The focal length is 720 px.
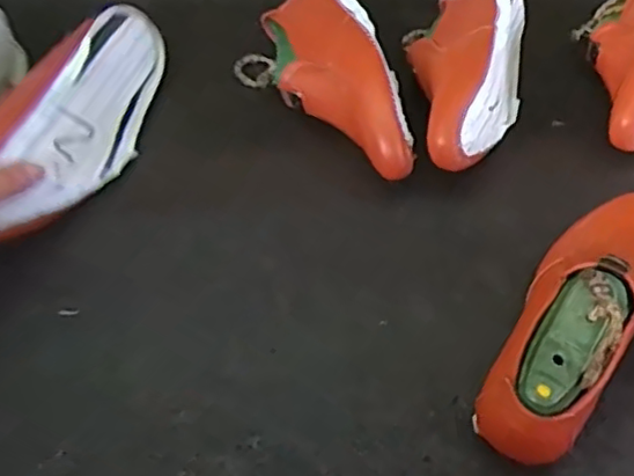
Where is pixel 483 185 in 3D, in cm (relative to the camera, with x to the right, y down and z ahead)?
(15.4, -4.8, 64.7)

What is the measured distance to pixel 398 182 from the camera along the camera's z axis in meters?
0.642

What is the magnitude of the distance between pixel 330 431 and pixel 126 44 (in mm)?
410

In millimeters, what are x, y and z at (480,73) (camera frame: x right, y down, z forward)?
(147, -148, 626)

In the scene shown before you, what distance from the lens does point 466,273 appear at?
0.594 metres

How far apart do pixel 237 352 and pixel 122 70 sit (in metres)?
0.307

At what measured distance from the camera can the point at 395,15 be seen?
895mm

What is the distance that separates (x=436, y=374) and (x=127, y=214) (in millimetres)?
303

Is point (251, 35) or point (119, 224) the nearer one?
point (119, 224)

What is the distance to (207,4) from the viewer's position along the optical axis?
905 mm

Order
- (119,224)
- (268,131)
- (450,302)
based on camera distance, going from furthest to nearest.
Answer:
(268,131) → (119,224) → (450,302)

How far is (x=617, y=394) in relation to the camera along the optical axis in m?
0.521

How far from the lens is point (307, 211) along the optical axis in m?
0.640

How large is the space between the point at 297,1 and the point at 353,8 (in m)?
0.082

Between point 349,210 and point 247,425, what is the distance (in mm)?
202

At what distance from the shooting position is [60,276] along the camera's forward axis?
0.606 meters

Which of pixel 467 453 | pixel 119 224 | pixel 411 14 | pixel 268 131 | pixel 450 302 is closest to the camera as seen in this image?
pixel 467 453

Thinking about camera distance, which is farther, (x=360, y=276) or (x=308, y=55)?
(x=308, y=55)

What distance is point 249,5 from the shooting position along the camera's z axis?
0.907m

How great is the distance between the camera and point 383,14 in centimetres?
89.5

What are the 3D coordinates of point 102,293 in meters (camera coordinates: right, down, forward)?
(-0.169, 0.044, 0.610)

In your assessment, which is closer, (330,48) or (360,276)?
(360,276)

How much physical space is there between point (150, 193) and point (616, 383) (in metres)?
0.433
